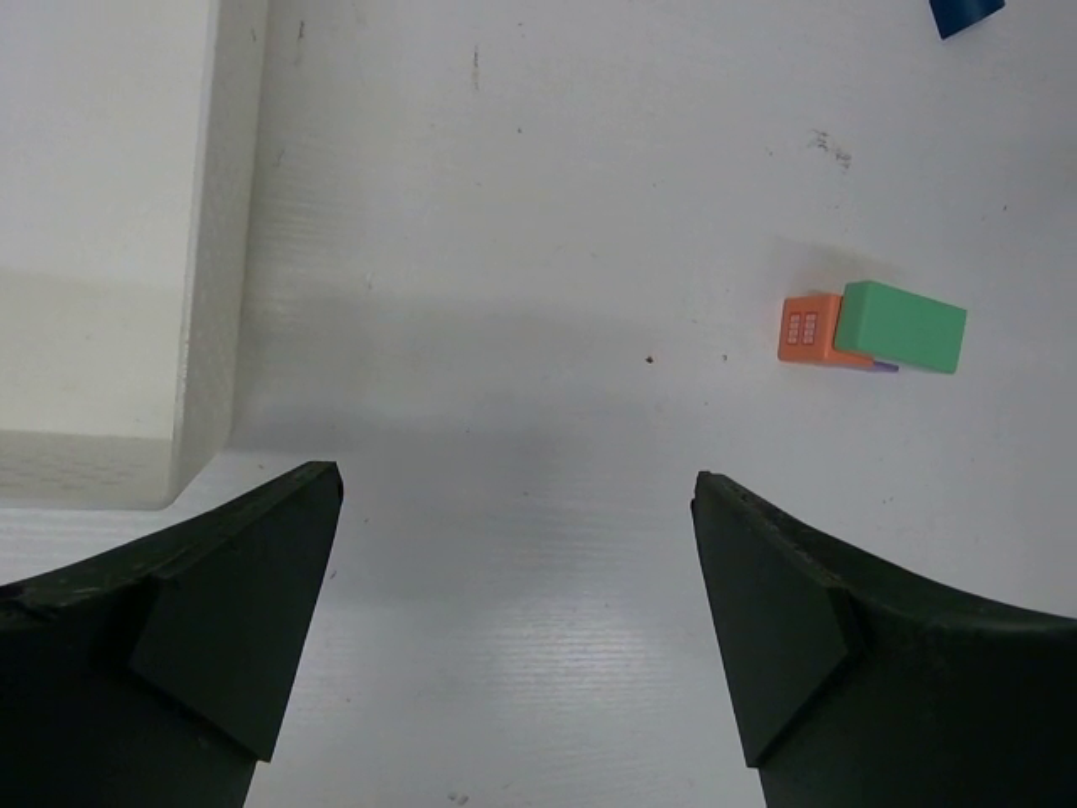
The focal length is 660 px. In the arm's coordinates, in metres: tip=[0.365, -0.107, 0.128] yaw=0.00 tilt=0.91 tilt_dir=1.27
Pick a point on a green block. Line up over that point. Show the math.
Green block: pixel (904, 327)
Where the gripper would land: (418, 443)
Offset right in the image: about 0.196 m
Offset up in the image: about 0.049 m
Image right, in the arm's axes = (cos(yaw), sin(yaw)) = (cos(0.00), sin(0.00)) = (1.000, 0.000)
Image up, in the arm's axes = (-sin(yaw), cos(yaw)) = (0.000, 1.000)
Move = offset right * image right + offset up * image up = 0.196 * (1.000, 0.000) + 0.049 * (0.000, 1.000) = (0.196, 0.049) m
Goal = tip + move = (0.365, -0.107) + (0.196, 0.049) = (0.561, -0.058) m
Length of the move = sqrt(0.196^2 + 0.049^2) = 0.202 m
Lined up before the move (within 0.02 m)? 0.202 >= 0.02, so no
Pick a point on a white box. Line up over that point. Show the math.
White box: pixel (101, 253)
Where the gripper would land: (418, 443)
Offset right in the image: about -0.106 m
Offset up in the image: about 0.065 m
Image right, in the arm's axes = (cos(yaw), sin(yaw)) = (cos(0.00), sin(0.00)) = (1.000, 0.000)
Image up, in the arm's axes = (-sin(yaw), cos(yaw)) = (0.000, 1.000)
Move = offset right * image right + offset up * image up = -0.106 * (1.000, 0.000) + 0.065 * (0.000, 1.000) = (-0.106, 0.065) m
Goal = tip + move = (0.365, -0.107) + (-0.106, 0.065) = (0.259, -0.042) m
Length of the move = sqrt((-0.106)^2 + 0.065^2) = 0.124 m
Lined up before the move (within 0.02 m)? 0.124 >= 0.02, so no
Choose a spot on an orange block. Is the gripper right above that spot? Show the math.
Orange block: pixel (810, 329)
Where the gripper would land: (418, 443)
Offset right in the image: about 0.169 m
Offset up in the image: about 0.049 m
Image right, in the arm's axes = (cos(yaw), sin(yaw)) = (cos(0.00), sin(0.00)) = (1.000, 0.000)
Image up, in the arm's axes = (-sin(yaw), cos(yaw)) = (0.000, 1.000)
Move = offset right * image right + offset up * image up = 0.169 * (1.000, 0.000) + 0.049 * (0.000, 1.000) = (0.169, 0.049) m
Goal = tip + move = (0.365, -0.107) + (0.169, 0.049) = (0.534, -0.058) m
Length of the move = sqrt(0.169^2 + 0.049^2) = 0.176 m
Lined up (within 0.02 m)? 0.176 >= 0.02, so no
